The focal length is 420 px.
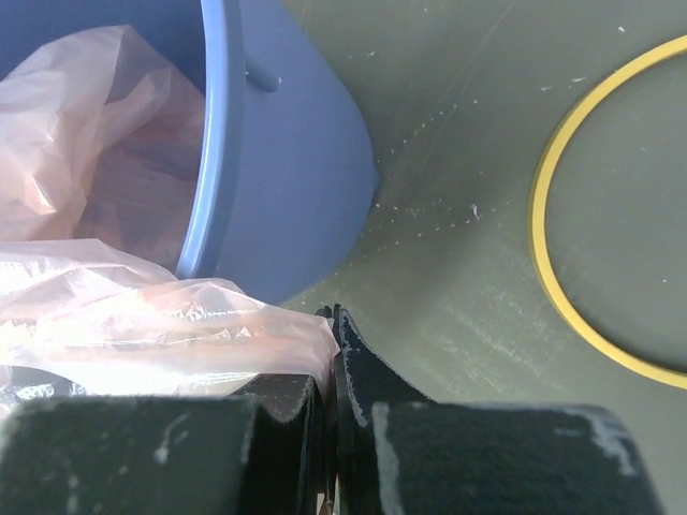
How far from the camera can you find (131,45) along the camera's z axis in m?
0.217

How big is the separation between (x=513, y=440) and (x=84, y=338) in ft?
0.341

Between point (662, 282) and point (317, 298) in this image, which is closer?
point (662, 282)

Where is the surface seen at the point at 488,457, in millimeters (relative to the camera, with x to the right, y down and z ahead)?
(11, 15, 31)

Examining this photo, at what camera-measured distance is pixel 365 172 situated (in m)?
0.311

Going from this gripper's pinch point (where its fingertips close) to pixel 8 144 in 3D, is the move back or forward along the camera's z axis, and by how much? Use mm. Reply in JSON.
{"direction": "forward", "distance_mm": 26}

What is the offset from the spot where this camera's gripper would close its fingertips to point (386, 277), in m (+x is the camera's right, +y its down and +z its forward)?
(0.042, -0.006, 0.225)

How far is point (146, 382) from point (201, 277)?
2.9cm

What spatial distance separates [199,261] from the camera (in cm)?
10.9

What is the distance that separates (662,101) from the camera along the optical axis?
0.299 m

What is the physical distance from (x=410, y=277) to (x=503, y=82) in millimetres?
174

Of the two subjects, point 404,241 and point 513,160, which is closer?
point 513,160

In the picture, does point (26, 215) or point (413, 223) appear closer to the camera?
point (26, 215)

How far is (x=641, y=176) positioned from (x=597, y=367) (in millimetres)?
149

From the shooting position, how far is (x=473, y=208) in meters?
0.346

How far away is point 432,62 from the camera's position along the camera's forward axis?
13.60 inches

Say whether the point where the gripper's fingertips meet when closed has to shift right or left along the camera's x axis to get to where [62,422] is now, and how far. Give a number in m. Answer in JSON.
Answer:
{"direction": "left", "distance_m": 0.018}

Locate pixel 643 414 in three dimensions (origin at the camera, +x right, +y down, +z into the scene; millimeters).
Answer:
(232, 119, 322)

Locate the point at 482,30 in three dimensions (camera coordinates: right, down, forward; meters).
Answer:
(0.111, -0.184, 0.332)

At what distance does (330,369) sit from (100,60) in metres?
0.199

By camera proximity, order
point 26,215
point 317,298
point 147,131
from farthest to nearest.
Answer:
point 317,298 > point 147,131 > point 26,215

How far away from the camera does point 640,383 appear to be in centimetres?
32.0

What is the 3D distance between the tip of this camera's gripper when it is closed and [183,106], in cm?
18.2

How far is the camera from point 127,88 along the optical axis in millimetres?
221

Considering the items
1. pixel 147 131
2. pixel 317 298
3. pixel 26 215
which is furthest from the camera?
pixel 317 298

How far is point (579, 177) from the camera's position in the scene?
1.050 ft

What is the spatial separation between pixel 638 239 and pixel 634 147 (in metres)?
0.068
